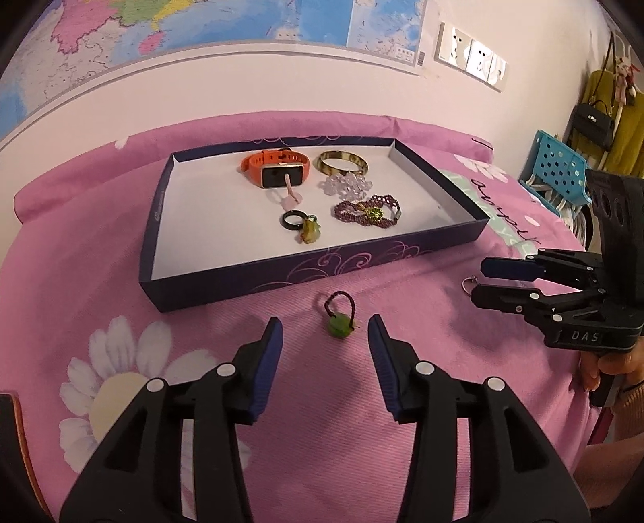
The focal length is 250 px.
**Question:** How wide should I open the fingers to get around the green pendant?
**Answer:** 15 mm

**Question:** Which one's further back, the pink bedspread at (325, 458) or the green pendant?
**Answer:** the green pendant

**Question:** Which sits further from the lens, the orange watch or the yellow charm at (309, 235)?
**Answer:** the orange watch

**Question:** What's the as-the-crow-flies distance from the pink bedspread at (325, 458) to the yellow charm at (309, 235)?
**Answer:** 148 mm

